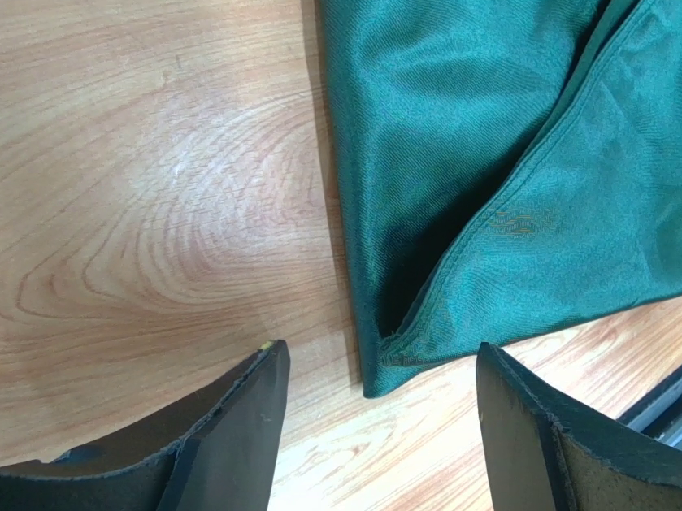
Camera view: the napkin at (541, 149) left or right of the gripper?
Right.

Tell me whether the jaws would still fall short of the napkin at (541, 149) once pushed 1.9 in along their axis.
Yes.

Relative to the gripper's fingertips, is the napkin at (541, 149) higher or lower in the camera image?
Higher.

